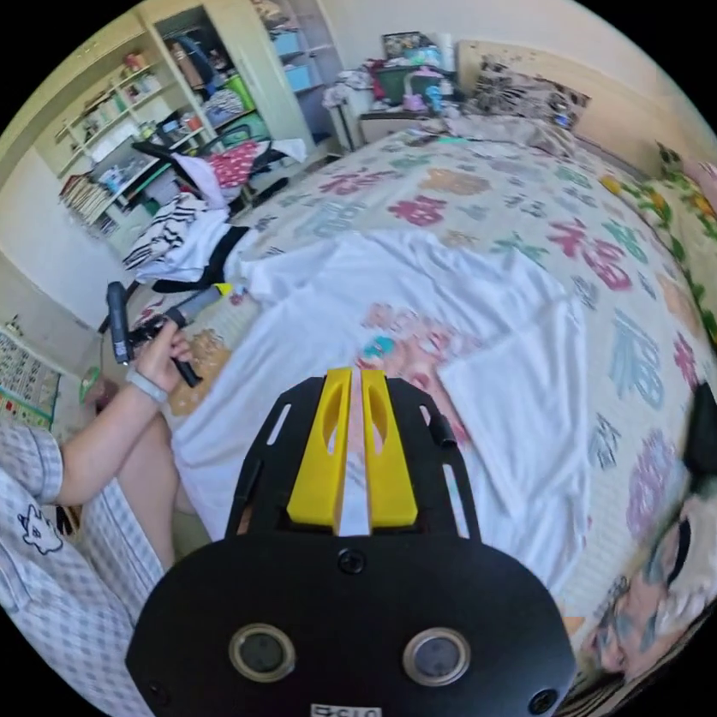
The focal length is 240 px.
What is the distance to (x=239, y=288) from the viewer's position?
464 mm

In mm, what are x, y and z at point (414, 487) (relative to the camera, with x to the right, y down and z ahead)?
(16, 37, 62)

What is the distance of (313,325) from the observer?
35.7 cm

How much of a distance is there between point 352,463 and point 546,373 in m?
0.260

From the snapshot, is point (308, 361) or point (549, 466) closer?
point (549, 466)

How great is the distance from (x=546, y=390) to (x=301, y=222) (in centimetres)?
60.0

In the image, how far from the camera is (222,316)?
44.0 cm

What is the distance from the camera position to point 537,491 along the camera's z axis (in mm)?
191

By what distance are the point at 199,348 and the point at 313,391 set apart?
43.3cm

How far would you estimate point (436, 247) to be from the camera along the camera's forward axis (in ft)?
1.251

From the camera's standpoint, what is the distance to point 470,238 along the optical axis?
383 mm

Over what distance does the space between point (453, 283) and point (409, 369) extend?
15.6 cm

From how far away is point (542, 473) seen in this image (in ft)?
0.648

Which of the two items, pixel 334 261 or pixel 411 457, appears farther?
pixel 334 261

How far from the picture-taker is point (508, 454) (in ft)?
0.712

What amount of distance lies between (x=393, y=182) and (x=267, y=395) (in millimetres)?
602

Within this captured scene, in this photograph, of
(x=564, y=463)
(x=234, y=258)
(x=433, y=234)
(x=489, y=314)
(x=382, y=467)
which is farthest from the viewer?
(x=234, y=258)

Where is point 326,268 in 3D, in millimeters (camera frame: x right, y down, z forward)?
(-57, -162, 417)

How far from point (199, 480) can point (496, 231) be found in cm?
65.4

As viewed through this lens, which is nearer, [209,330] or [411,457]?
[411,457]

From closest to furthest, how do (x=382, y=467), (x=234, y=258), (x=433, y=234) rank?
(x=382, y=467), (x=433, y=234), (x=234, y=258)

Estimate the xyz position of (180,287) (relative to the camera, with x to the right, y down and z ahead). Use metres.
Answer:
(-0.455, -0.190, 0.507)

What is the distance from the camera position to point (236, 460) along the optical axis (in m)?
0.282
